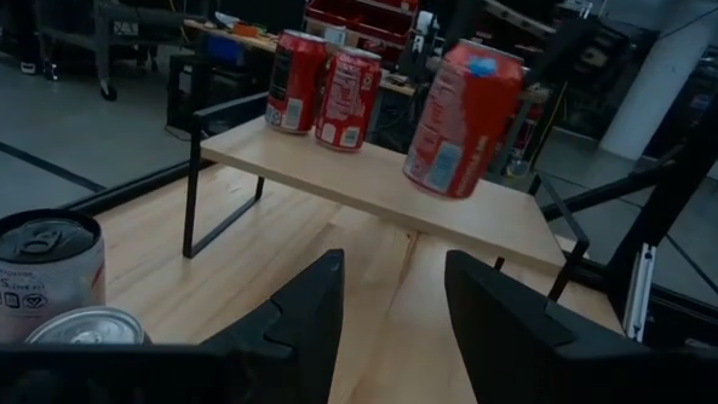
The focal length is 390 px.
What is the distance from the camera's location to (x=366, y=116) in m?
0.49

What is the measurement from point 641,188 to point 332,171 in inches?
19.18

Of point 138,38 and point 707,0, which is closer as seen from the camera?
point 138,38

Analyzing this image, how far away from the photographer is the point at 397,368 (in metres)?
0.40

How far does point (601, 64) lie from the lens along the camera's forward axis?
1.090 feet

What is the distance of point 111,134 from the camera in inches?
104.06

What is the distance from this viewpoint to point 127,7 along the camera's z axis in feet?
10.31

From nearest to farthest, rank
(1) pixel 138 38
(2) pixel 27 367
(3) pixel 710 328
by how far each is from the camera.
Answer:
(2) pixel 27 367
(3) pixel 710 328
(1) pixel 138 38

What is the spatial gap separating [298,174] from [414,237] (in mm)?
301

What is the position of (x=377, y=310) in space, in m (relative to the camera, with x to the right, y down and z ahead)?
(0.022, 0.132, 0.477)

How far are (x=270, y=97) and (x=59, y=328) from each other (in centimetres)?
36.6

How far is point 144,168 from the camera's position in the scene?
92.32 inches

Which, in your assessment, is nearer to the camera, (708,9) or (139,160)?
(139,160)

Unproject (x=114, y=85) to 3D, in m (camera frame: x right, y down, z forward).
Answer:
(-2.170, -1.037, 3.471)

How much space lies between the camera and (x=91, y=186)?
6.656 feet

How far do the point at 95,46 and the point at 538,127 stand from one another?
3.73m

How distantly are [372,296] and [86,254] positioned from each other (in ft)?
1.09

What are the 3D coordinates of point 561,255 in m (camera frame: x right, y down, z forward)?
(0.209, 0.056, 0.402)

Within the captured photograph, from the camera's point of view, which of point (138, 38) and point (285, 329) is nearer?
point (285, 329)

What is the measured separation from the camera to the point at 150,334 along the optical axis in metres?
0.36

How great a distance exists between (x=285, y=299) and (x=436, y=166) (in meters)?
0.26

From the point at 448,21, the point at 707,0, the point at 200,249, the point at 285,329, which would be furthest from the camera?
the point at 707,0

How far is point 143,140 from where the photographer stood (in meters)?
2.67
